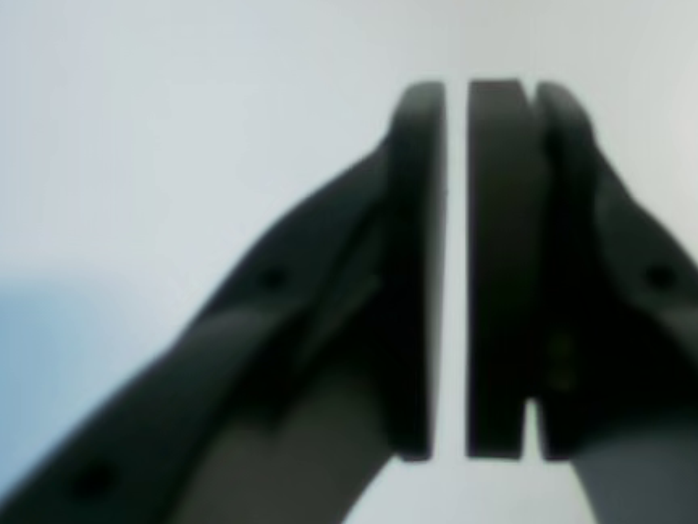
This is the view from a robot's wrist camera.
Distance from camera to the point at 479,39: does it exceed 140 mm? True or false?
True
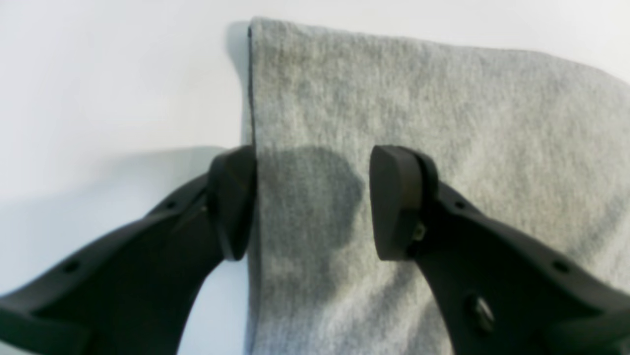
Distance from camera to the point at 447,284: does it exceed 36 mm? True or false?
True
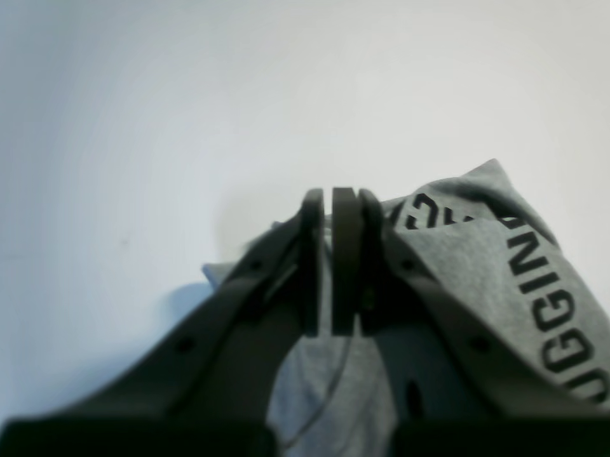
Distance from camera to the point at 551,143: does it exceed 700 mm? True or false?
False
